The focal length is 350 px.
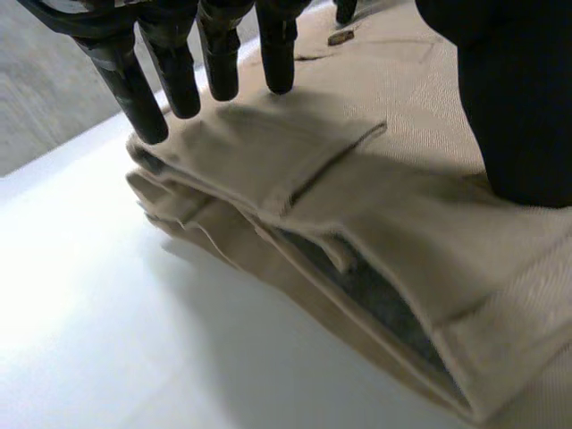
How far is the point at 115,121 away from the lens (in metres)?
0.539

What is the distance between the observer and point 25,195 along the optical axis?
0.379 meters

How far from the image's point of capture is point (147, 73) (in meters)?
0.597

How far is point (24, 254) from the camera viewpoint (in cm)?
25.5

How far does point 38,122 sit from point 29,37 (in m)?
0.117

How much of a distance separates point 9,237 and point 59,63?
0.351m

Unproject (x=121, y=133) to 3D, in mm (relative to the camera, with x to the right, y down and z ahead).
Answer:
(-213, -108, 449)

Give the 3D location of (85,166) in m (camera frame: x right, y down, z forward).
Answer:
(-0.222, -0.056, 0.384)

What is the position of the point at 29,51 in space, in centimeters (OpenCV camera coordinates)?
(-36.4, -23.6, 49.3)

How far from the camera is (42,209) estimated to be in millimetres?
318

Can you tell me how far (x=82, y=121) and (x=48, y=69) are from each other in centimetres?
8.2

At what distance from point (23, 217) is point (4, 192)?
0.515ft

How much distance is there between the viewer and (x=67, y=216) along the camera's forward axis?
28.4cm

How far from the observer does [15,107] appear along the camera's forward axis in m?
0.499

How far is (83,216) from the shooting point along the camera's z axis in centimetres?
27.3

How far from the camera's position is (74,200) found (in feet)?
1.011

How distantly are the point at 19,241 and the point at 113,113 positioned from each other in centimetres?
36.9

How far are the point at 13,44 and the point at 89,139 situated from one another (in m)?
0.162
